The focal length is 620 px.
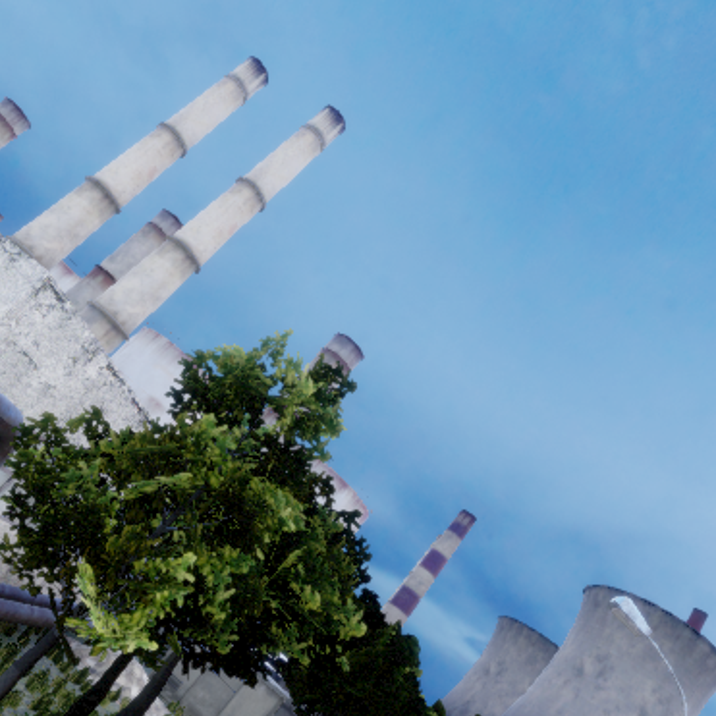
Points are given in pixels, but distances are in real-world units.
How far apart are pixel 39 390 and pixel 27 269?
3.43 m

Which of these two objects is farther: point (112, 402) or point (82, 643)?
point (82, 643)

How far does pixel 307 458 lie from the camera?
39.8ft

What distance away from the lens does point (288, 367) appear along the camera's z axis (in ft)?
40.3

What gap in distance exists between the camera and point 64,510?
32.9 ft

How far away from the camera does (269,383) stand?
1202cm

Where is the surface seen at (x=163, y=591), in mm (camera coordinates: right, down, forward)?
(-2806, 3407, 8531)

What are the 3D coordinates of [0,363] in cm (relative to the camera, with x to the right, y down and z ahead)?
(-822, 25, 1433)

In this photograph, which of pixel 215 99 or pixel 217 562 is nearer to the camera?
pixel 217 562

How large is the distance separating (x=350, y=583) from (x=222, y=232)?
26.1 m

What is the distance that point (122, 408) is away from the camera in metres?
19.6

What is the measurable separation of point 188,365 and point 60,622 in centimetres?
509

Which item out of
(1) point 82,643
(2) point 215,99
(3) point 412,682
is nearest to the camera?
(1) point 82,643

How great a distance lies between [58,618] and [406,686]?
19.9 meters

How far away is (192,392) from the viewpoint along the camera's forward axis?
38.8 feet

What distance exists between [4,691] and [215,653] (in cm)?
418

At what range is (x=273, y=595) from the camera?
44.4ft

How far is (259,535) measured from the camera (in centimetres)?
1094

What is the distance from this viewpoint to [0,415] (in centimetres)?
1194

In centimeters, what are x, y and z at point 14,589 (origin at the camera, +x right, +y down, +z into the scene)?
(-1055, 721, 1822)

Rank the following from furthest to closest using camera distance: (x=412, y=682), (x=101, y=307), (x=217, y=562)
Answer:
1. (x=101, y=307)
2. (x=412, y=682)
3. (x=217, y=562)

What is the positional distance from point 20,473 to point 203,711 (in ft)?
65.5
